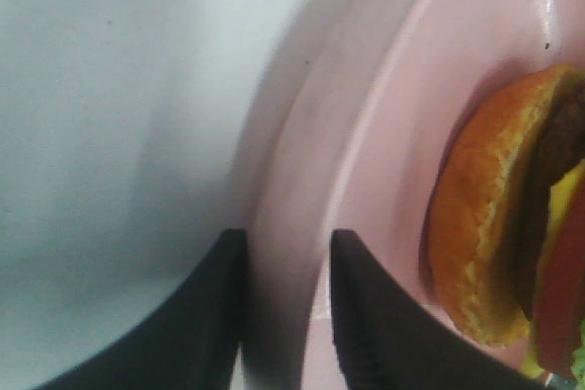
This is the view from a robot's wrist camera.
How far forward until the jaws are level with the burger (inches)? 1.4in
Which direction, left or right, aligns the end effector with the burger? right
